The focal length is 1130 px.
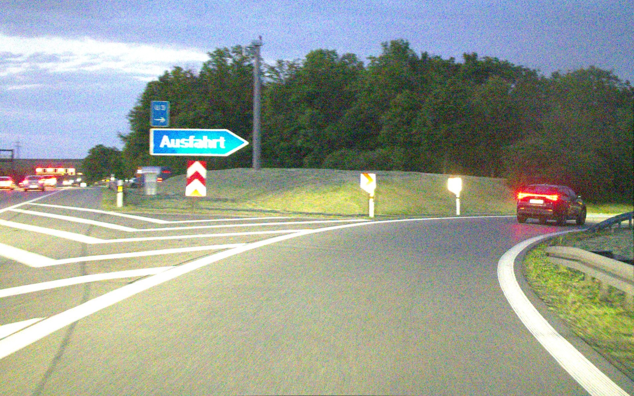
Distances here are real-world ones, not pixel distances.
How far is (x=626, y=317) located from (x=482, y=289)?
333cm

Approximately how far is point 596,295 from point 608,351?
4827 millimetres

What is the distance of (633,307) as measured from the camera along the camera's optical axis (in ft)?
45.1

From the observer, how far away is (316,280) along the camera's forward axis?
1599 cm

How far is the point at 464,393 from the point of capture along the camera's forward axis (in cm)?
816

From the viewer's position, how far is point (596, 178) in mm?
70422

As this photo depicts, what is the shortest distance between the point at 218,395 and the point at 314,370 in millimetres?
1275

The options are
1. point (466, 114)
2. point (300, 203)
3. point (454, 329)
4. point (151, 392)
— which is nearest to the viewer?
point (151, 392)

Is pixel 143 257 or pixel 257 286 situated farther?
pixel 143 257

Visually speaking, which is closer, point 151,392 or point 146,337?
point 151,392

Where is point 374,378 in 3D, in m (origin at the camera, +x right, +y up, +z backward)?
(0.45, -1.39, -8.57)

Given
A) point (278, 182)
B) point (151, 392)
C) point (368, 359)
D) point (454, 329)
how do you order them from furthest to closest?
point (278, 182) → point (454, 329) → point (368, 359) → point (151, 392)

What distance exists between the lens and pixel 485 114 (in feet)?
239

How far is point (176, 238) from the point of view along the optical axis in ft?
75.9

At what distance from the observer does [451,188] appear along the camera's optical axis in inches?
2302

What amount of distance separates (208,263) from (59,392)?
992 centimetres

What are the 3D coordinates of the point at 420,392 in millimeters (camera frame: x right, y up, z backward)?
(758, -1414, -8105)

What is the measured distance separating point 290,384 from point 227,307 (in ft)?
14.6

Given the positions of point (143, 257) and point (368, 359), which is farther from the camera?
point (143, 257)

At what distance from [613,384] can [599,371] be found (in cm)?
62

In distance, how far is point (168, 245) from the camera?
21012 mm

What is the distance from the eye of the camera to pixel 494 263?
21.3m

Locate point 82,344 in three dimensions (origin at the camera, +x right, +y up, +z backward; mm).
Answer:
(-1954, -1256, -9502)
